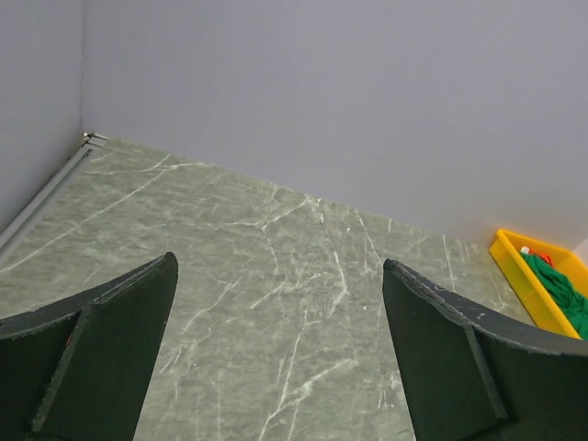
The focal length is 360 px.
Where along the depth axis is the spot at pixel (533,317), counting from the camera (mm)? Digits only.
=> 741
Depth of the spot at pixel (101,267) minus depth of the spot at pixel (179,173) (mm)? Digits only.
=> -215
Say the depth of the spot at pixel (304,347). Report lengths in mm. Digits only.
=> 495
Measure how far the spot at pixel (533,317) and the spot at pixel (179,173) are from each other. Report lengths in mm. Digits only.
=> 778
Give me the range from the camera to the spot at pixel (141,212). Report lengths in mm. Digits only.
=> 578
